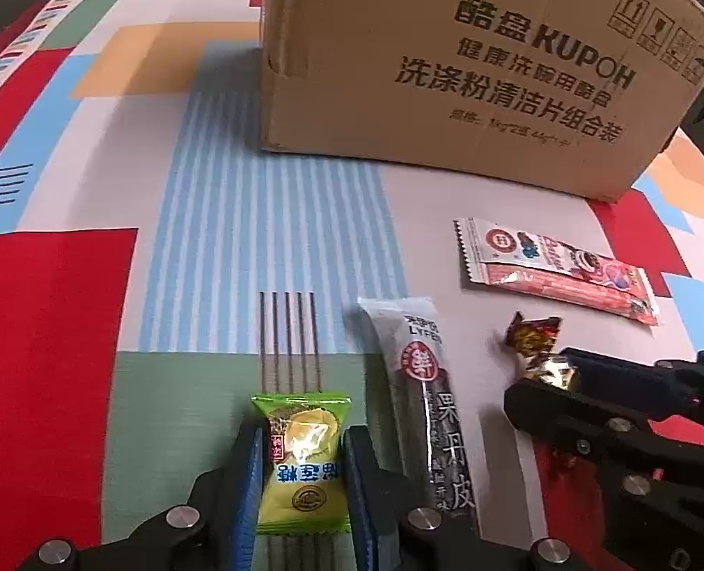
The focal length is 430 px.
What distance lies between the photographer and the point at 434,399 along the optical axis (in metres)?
0.126

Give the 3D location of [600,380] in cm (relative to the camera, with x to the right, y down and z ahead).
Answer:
(9.3, 3.2, 13.7)

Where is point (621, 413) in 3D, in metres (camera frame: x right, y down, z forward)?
(0.077, 0.033, 0.100)

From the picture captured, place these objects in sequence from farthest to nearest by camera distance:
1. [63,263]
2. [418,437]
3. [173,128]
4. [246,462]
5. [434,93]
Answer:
[173,128] > [434,93] > [63,263] > [418,437] > [246,462]

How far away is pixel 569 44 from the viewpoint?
15.0 centimetres

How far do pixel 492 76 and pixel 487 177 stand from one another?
6.8cm

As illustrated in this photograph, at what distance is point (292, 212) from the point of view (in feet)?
0.579

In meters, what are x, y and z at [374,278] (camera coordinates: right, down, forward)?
(0.009, -0.003, 0.167)

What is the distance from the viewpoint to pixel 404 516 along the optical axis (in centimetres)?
7.7

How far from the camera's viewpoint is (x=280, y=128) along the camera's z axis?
179mm

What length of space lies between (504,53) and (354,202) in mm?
96

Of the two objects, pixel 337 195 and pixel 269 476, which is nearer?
pixel 269 476

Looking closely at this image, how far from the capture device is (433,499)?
106 millimetres

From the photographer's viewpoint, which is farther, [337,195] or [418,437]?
[337,195]

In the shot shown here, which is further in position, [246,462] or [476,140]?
[476,140]

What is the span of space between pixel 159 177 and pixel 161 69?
0.113 meters

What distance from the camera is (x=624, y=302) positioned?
7.26 inches

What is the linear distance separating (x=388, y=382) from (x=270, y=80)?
12.6cm

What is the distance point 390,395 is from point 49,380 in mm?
116

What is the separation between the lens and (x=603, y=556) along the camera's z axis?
120 mm

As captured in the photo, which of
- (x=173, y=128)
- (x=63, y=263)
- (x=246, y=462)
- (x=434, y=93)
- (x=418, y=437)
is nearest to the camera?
(x=246, y=462)

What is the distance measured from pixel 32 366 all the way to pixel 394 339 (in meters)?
0.123

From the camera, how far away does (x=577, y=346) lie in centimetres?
17.3
